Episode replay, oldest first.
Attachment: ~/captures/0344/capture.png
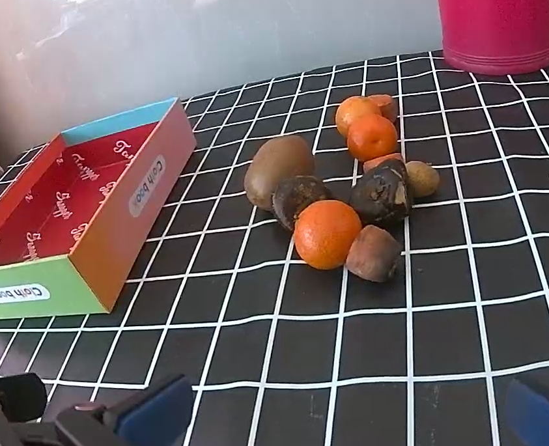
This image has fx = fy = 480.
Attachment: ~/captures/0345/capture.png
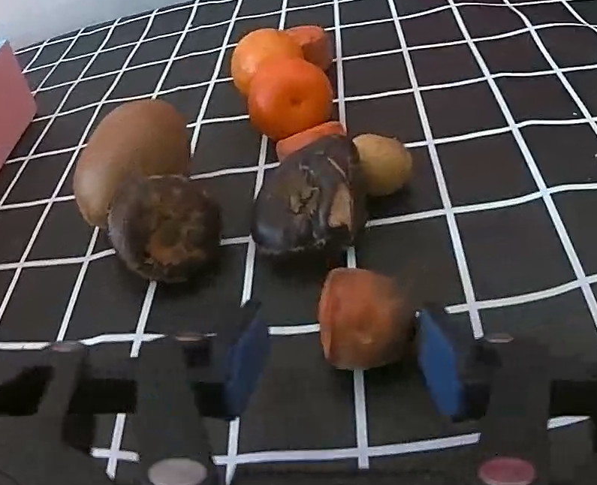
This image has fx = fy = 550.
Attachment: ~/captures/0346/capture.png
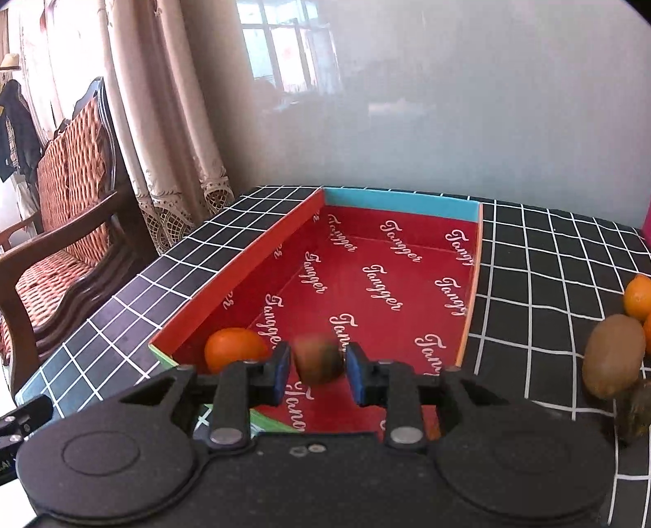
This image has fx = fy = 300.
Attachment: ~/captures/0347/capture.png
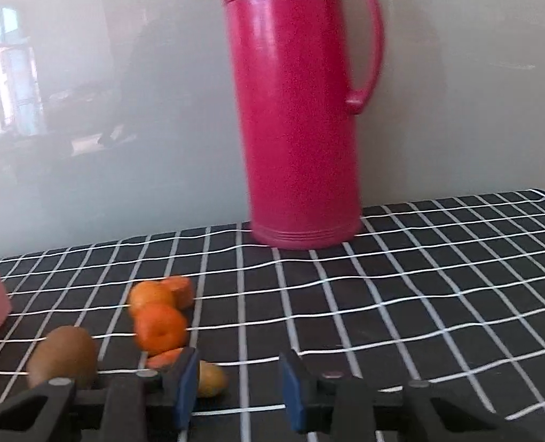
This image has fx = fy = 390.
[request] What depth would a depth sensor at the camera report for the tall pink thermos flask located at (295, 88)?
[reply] roughly 14.8 inches
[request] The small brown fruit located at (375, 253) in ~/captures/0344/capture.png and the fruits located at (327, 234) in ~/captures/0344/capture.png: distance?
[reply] roughly 1.2 inches
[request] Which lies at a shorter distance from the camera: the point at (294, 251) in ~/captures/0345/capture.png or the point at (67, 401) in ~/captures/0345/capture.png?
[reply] the point at (67, 401) in ~/captures/0345/capture.png
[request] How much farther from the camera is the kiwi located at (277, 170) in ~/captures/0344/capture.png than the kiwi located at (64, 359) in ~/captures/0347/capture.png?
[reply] 4.6 inches
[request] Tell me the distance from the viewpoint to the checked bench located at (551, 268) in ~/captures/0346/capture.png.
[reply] roughly 9.5 inches
